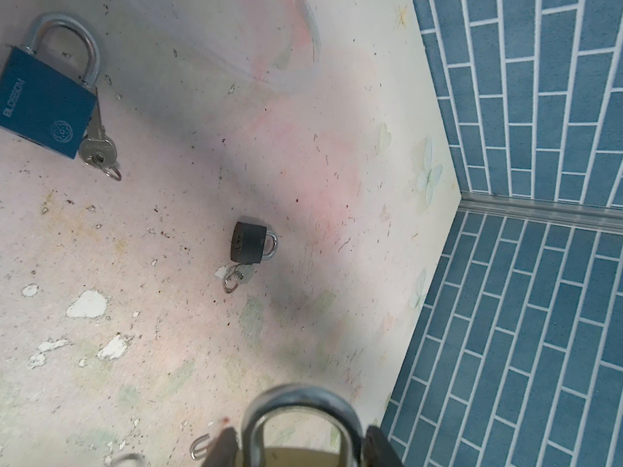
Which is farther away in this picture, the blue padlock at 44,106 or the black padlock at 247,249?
black padlock

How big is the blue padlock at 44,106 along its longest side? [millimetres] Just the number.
67

